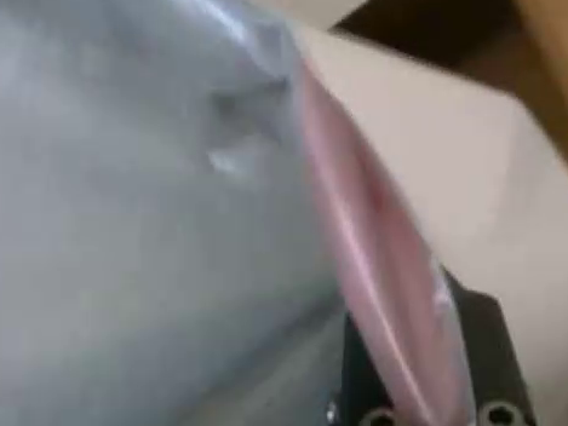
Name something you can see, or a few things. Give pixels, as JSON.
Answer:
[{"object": "trash can", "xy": [529, 199]}, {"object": "pink band", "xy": [384, 271]}]

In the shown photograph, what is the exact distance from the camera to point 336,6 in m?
0.391

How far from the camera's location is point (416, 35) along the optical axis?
0.688 metres

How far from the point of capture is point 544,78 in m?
0.516

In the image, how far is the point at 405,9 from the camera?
724 mm

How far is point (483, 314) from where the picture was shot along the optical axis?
0.111m
